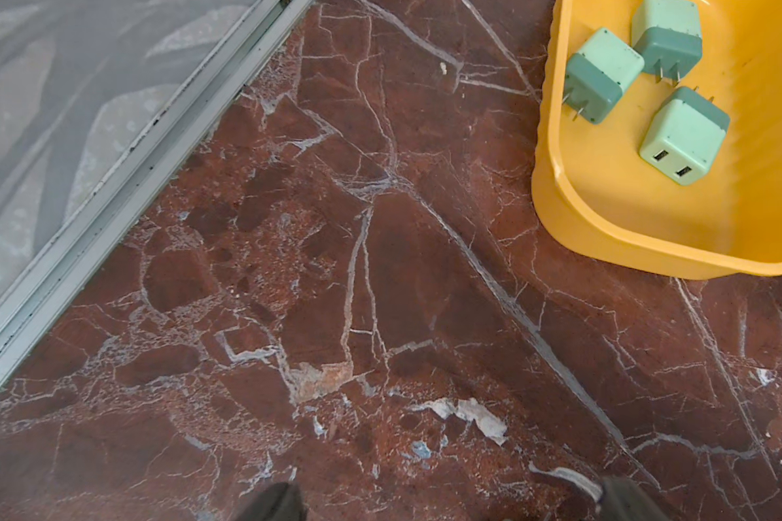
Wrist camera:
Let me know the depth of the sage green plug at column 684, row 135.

approximately 27.9 cm

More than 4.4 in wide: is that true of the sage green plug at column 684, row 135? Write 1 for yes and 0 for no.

0

